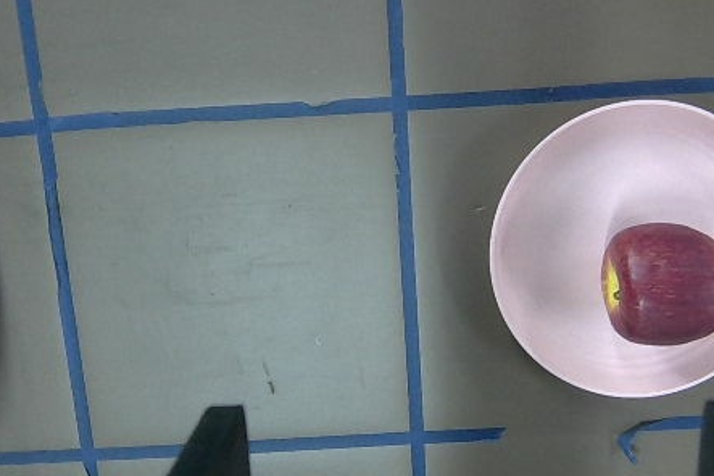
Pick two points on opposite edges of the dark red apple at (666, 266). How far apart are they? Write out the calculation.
Physical size: about 7.5 cm
Edge pixels: (666, 223), (666, 346)
Size in pixels = 346 - 223 = 123 px
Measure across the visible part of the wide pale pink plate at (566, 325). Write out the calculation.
Physical size: about 19.7 cm
Edge pixels: (641, 100), (641, 397)
Size in pixels = 397 - 100 = 297 px
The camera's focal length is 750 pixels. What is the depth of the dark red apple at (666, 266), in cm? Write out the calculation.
Depth = focal length * physical size / size in pixels = 750 * 7.5 / 123 = 45.7 cm
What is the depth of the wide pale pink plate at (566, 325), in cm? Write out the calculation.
Depth = focal length * physical size / size in pixels = 750 * 19.7 / 297 = 49.7 cm
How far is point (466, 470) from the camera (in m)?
0.548
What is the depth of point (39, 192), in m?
0.510
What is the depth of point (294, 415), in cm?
54.0
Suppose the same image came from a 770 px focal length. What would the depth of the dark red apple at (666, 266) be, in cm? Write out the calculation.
Depth = focal length * physical size / size in pixels = 770 * 7.5 / 123 = 47.0 cm
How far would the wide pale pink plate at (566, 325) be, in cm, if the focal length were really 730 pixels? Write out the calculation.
Depth = focal length * physical size / size in pixels = 730 * 19.7 / 297 = 48.4 cm
